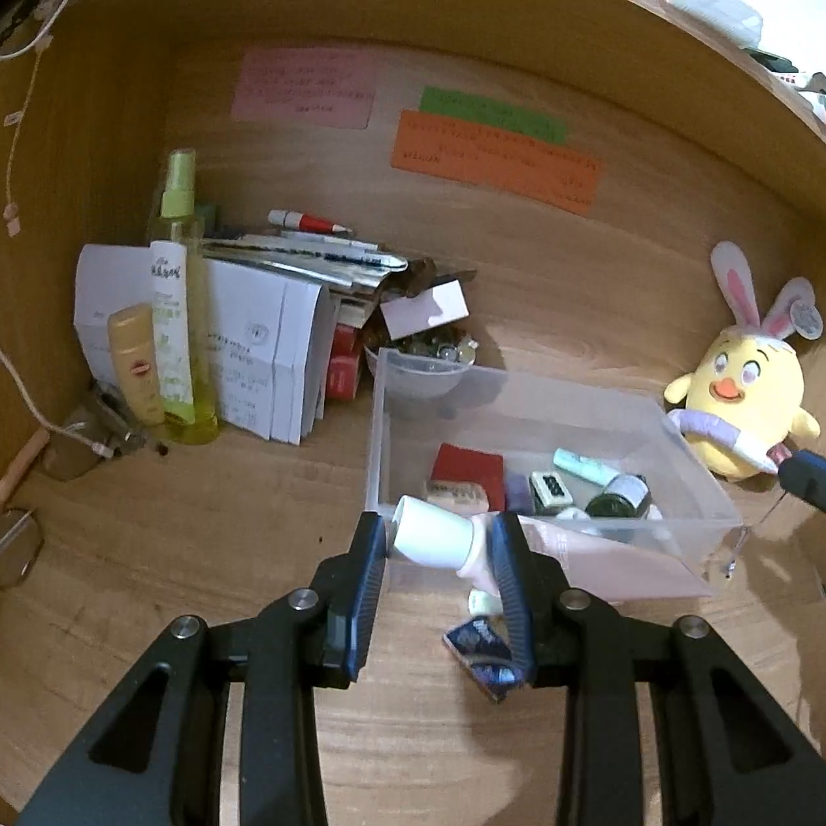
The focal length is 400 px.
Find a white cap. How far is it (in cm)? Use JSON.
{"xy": [431, 535], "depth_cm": 11.3}
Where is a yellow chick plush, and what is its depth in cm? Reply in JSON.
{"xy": [743, 393], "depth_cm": 34.1}
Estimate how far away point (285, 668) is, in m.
0.055
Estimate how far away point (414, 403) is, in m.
0.324
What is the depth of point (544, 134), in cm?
30.9
